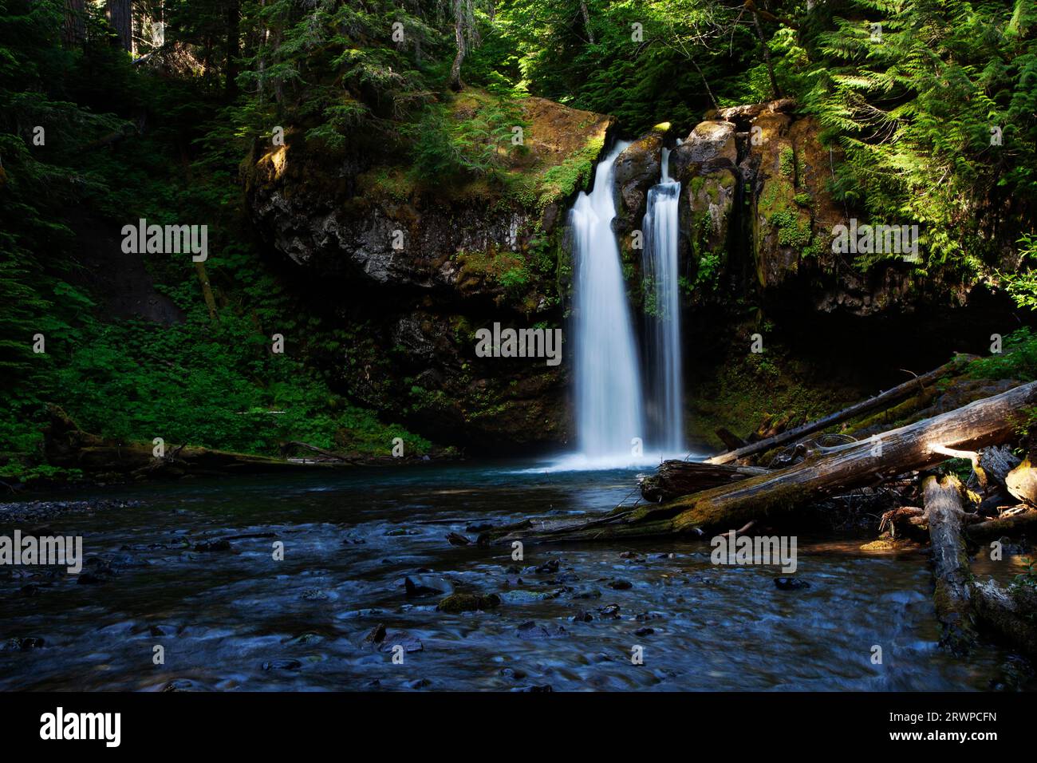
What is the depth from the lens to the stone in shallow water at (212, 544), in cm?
643.8
